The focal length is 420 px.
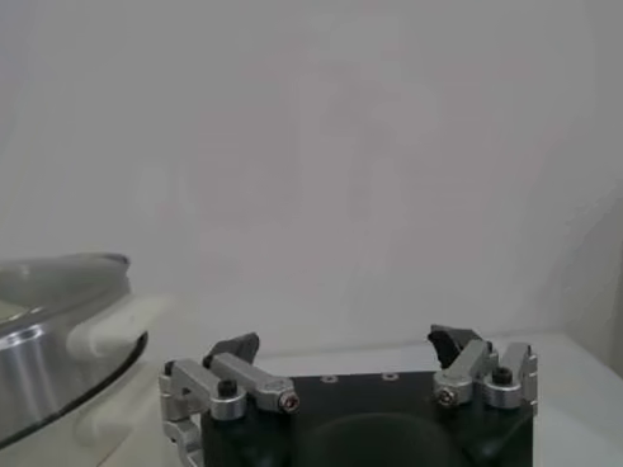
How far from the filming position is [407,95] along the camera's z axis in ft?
1.850

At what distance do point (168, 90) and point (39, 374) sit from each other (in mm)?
425

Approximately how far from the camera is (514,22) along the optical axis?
0.533 meters

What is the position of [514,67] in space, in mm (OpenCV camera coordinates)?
(267, -218, 545)

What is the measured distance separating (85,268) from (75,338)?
15.8cm

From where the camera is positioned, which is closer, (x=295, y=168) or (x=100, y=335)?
(x=100, y=335)

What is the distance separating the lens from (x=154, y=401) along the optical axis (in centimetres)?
32.6

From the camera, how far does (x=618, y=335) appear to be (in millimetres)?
611

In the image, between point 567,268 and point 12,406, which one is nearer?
point 12,406

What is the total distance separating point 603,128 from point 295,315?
0.505 m

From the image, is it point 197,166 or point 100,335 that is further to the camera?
point 197,166

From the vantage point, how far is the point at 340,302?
63.8 cm

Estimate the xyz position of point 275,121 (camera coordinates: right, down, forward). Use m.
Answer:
(-0.049, -0.155, 0.586)

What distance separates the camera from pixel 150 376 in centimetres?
35.4

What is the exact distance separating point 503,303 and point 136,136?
58.5 cm

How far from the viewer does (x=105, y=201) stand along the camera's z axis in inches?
24.25

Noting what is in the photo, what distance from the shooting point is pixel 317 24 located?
556 millimetres
